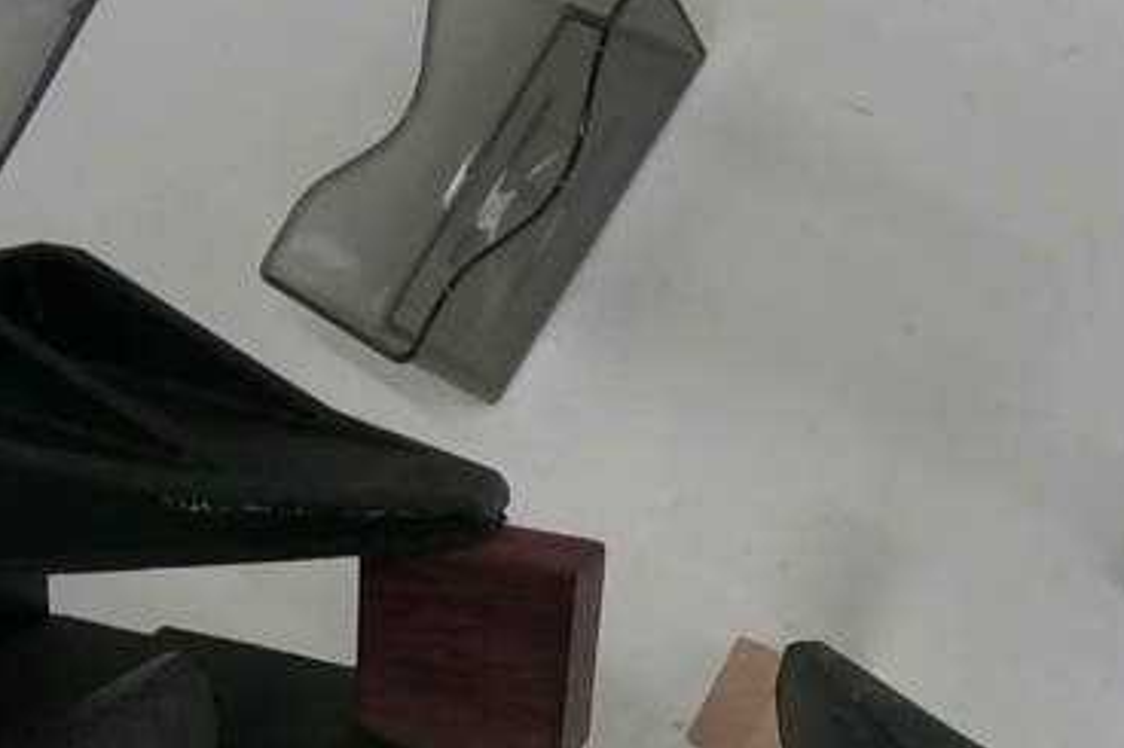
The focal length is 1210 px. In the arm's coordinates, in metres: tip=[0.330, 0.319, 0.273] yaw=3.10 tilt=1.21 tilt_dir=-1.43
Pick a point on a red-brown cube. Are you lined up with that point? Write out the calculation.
Red-brown cube: at (481, 654)
Spot straight below the gripper: (516, 677)
Offset right in the picture ≈ -0.004 m
Offset up in the picture ≈ 0.004 m
Picture right, in the arm's axes = (cos(yaw), sin(yaw)) = (cos(3.10), sin(3.10)) = (-0.999, 0.042)
Picture up, in the arm's axes = (-sin(yaw), cos(yaw)) = (-0.042, -0.999)
Move = offset right × picture right + offset up × picture up = -0.004 × (-0.999, 0.042) + 0.004 × (-0.042, -0.999) = (0.004, -0.004) m
New position = tip + move = (0.330, 0.319) + (0.004, -0.004) = (0.334, 0.315) m
Distance to move = √(0.004² + (-0.004)²) = 0.006 m
Lined up (within 0.02 m)? 0.006 < 0.02, so yes
